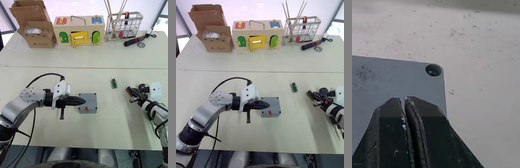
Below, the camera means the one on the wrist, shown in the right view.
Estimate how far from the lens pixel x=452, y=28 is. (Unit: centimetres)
Roughly 25.9 centimetres from the viewpoint.
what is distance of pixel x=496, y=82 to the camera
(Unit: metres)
Close to 0.230 metres.
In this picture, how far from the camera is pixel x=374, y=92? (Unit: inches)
It's about 5.1 inches away.
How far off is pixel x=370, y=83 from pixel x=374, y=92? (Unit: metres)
Straight line: 0.005 metres.
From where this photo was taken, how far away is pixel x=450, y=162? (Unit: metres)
0.068 metres, roughly.
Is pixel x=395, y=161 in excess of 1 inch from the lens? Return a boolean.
True
